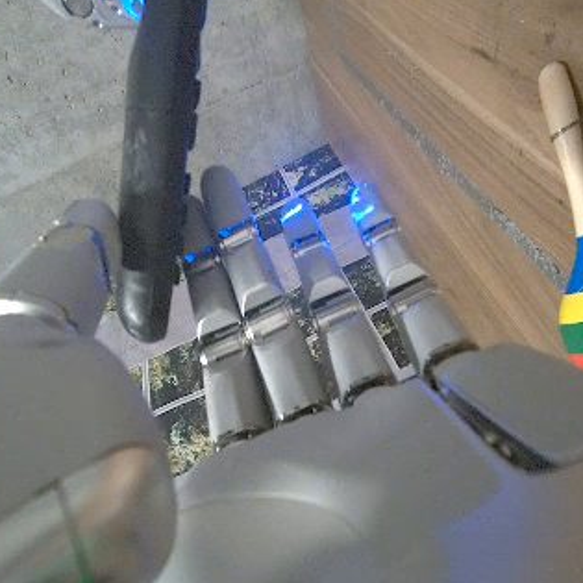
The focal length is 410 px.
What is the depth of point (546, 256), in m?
0.34
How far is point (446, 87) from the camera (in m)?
0.39
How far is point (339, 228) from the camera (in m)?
0.83
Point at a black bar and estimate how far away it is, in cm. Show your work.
Pixel: (161, 141)
Opposite edges: (122, 154), (185, 160)
Size in pixels = √((185 − 122)² + (160 − 154)²) = 63 px
True size ≈ 1.8 cm
Distance from the camera = focal length × true size ÷ size in pixels = 410 × 1.8 ÷ 63 = 11.7 cm
